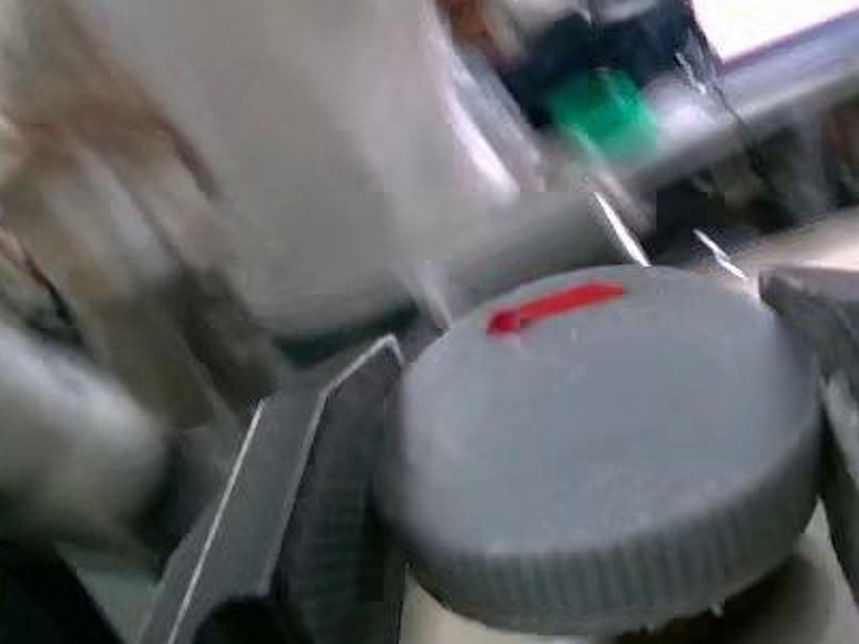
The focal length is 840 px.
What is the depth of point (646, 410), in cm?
8.3
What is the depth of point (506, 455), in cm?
8.1
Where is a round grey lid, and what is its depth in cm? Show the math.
Position in the image: (604, 433)
Endpoints: (389, 449), (819, 449)
Apparent size = 819 − 389 = 430 px
Real size ≈ 4.1 cm
Depth = focal length × real size ÷ apparent size = 840 × 4.1 ÷ 430 = 8.0 cm
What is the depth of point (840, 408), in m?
0.08
